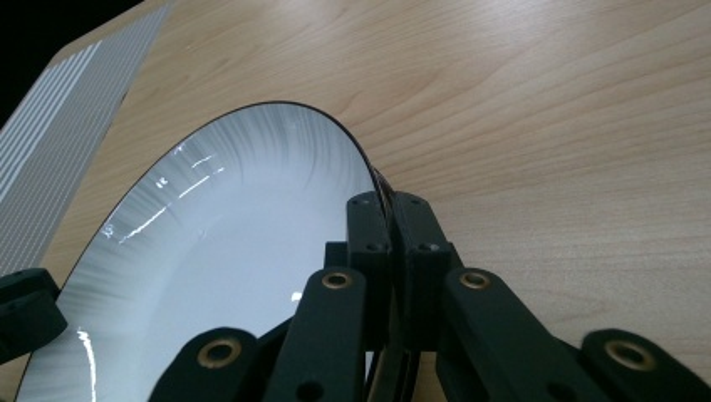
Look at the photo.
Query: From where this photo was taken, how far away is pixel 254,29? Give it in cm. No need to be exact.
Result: Approximately 33 cm.
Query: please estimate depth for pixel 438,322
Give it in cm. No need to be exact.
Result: Its depth is about 8 cm.
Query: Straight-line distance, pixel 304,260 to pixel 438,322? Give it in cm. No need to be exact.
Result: ~9 cm
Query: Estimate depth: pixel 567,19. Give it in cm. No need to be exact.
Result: About 18 cm from the camera.
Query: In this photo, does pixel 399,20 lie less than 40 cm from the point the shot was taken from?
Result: Yes.
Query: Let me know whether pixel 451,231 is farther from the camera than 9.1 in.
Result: No.
